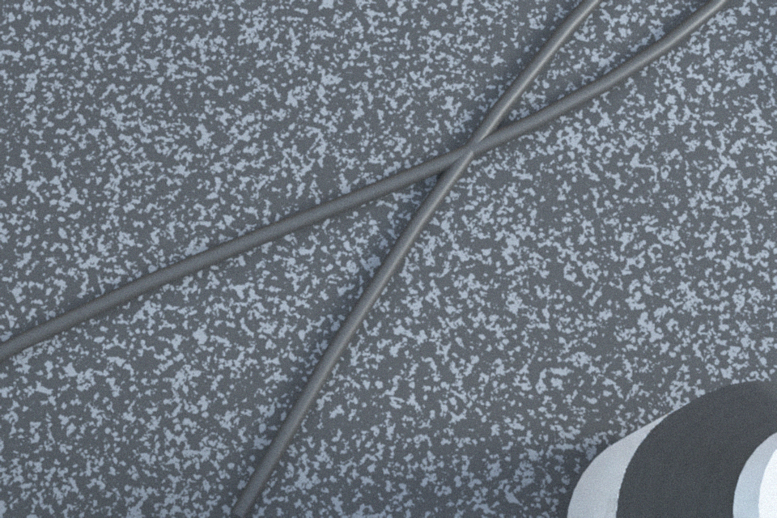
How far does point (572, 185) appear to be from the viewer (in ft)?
1.049

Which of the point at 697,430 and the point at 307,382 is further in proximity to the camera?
the point at 307,382

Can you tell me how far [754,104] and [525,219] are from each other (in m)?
0.071

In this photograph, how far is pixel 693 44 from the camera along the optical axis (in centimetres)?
33.0

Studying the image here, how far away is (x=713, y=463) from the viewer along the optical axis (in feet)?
0.634

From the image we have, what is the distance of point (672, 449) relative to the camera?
204mm

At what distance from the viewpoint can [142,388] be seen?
30.6cm

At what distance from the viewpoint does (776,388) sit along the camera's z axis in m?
0.209

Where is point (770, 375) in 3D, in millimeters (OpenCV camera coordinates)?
(98, 30, 307)

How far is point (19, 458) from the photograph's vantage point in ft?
0.991

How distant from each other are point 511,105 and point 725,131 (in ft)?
0.192

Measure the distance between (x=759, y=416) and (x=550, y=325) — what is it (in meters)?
0.115

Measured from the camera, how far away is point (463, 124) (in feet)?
1.063

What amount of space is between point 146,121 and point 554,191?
112 millimetres

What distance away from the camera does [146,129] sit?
1.063 feet

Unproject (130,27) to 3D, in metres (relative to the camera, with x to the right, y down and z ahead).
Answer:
(-0.071, -0.064, 0.331)

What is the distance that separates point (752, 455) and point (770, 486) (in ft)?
0.045

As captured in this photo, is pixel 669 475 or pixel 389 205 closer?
pixel 669 475

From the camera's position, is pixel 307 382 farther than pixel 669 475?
Yes

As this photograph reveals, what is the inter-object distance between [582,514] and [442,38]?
138 mm

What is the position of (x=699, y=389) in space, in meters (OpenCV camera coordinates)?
(0.080, 0.033, 0.306)
